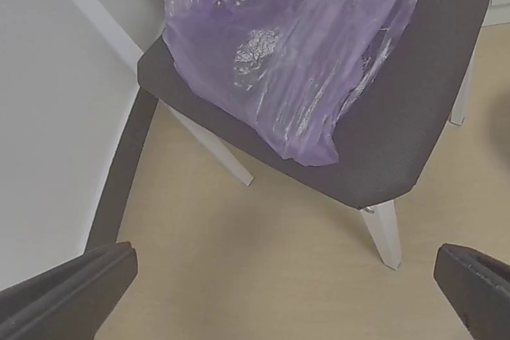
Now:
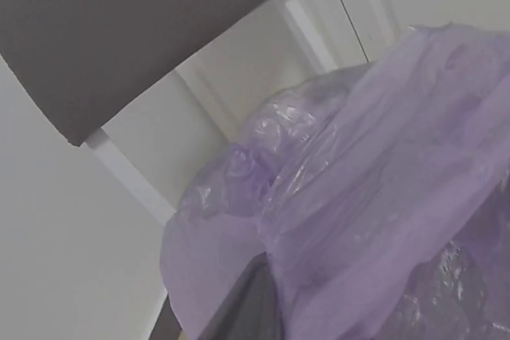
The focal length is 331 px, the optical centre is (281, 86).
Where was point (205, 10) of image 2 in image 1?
out of view
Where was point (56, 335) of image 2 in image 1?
[9, 206]
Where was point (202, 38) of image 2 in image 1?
out of view
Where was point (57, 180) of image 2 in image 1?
out of view
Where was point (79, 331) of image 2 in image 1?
[31, 200]
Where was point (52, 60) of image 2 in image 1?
out of view
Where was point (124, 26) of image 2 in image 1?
out of view
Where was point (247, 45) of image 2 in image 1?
out of view
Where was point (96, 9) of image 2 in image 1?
out of view
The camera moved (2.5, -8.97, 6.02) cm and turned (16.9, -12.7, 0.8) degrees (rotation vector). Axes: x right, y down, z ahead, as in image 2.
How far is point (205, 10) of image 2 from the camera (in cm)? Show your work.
Match in image 1: out of view, so can't triangulate
Depth ≈ 39.5 cm
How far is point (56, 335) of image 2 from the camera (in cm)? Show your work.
Match in image 1: (9, 206)
Lens distortion: too large to triangulate
Depth ≈ 47.9 cm
